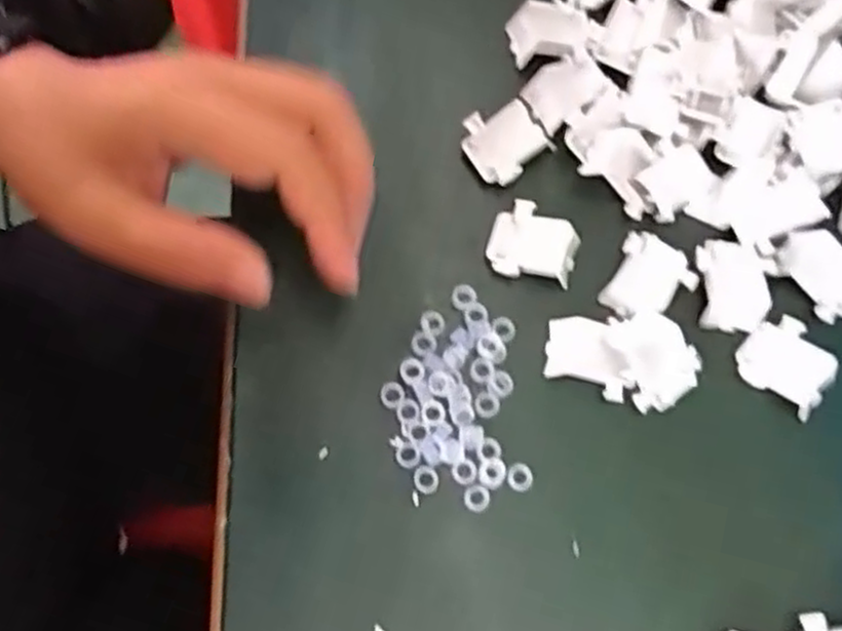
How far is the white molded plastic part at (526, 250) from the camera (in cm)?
30.3
